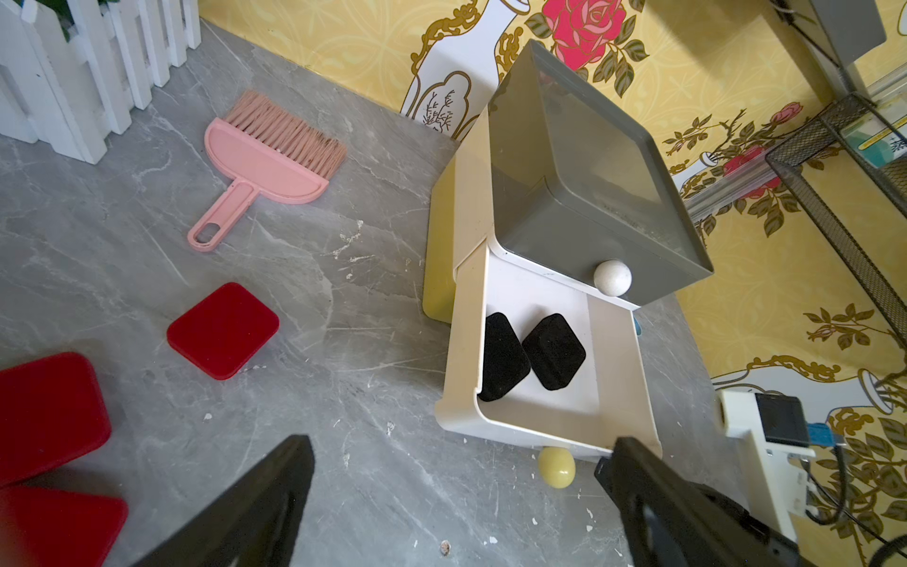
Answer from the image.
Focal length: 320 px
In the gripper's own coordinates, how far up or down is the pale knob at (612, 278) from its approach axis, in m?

It's 0.034 m down in the gripper's frame.

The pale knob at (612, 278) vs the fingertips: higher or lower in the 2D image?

The pale knob at (612, 278) is higher in the 2D image.

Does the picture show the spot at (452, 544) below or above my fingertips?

The spot at (452, 544) appears below the fingertips in the picture.

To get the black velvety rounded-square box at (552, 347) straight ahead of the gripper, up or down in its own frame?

The gripper should go down.

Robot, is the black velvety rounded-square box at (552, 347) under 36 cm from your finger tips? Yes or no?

yes

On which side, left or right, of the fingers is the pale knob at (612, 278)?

Right for the pale knob at (612, 278).

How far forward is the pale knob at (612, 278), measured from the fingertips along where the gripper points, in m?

Looks like 0.172 m.

